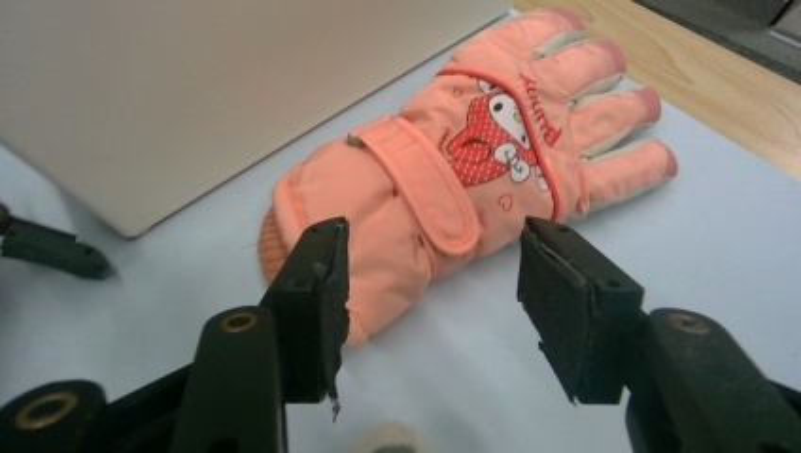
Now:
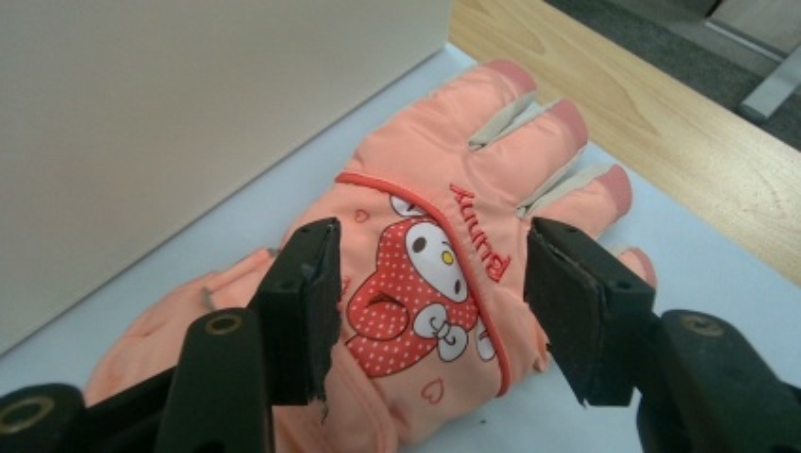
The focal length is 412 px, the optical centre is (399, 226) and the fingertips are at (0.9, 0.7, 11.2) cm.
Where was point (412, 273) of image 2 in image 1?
[493, 123]
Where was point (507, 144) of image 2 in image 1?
[561, 57]
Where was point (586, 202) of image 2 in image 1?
[622, 103]
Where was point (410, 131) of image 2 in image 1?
[491, 42]
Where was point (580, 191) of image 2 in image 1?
[618, 96]
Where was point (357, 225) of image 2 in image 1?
[454, 98]
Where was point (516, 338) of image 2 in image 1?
[565, 182]
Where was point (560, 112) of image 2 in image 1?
[603, 44]
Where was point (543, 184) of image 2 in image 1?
[588, 86]
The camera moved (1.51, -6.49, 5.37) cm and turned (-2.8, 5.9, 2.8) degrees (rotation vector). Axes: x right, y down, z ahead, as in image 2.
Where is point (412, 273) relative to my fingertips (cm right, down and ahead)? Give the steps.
Match in image 1: (493, 123)
Lens distortion: small
Without the rotation = (493, 123) rotated by (2.8, -5.9, -2.8) degrees = (445, 100)
Parallax in y = 100 - 273 = -173 px
Pixels from centre = 100 - 226 = -126 px
Depth = (focal length * move down - pixels from centre * move ahead) / parallax = (412 * (-6.49) - (-126) * 5.37) / (-173) = (-2673.88 - (-676.62)) / (-173) = -1997.26 / (-173) = 11.5 cm
Right of the camera = (x - centre x) * depth / focal length = (412 - 399) * 11.5 / 412 = 0.4 cm
Down from the camera = (y - centre y) * depth / focal length = (273 - 226) * 11.5 / 412 = 1.3 cm
From the fingertips = (right, down, depth) - fingertips = (0.4, 1.3, 11.5) - (0.9, 0.7, 11.2) = (-0.5, 0.6, 0.3) cm
If I closed now, would that point be between the fingertips? yes
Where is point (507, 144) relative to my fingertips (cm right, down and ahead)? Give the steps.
Match in image 1: (561, 57)
Lens distortion: small
Without the rotation = (561, 57) rotated by (2.8, -5.9, -2.8) degrees = (508, 32)
Parallax in y = 32 - 144 = -112 px
Pixels from centre = 32 - 226 = -194 px
Depth = (focal length * move down - pixels from centre * move ahead) / parallax = (412 * (-6.49) - (-194) * 5.37) / (-112) = (-2673.88 - (-1041.78)) / (-112) = -1632.1 / (-112) = 14.6 cm
Right of the camera = (x - centre x) * depth / focal length = (507 - 399) * 14.6 / 412 = 3.8 cm
Down from the camera = (y - centre y) * depth / focal length = (144 - 226) * 14.6 / 412 = -2.9 cm
From the fingertips = (right, down, depth) - fingertips = (3.8, -2.9, 14.6) - (0.9, 0.7, 11.2) = (2.9, -3.6, 3.4) cm
If I closed now, would that point be between the fingertips? no
